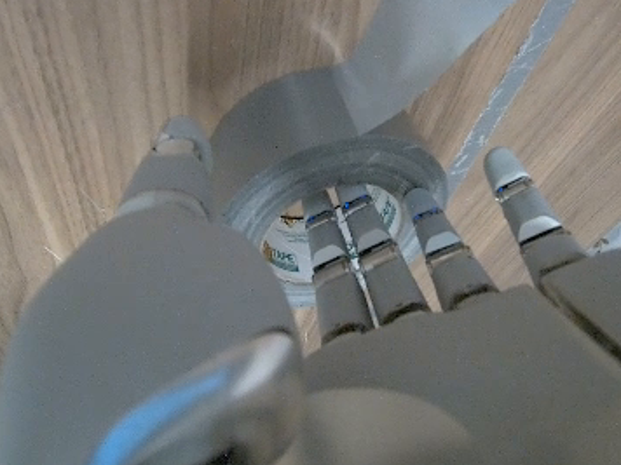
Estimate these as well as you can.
**Is it more than 300 millimetres from the camera to pixel (229, 180)?**
no

**The roll seen at (328, 136) — depth in mm? A rough figure will do. Say it as you would aloud.**
one hundred fifty millimetres

**Compute the depth of pixel (552, 6) in camera coordinates. Use mm. A rough figure will do. Say it as you would aloud.**
one hundred ninety-one millimetres

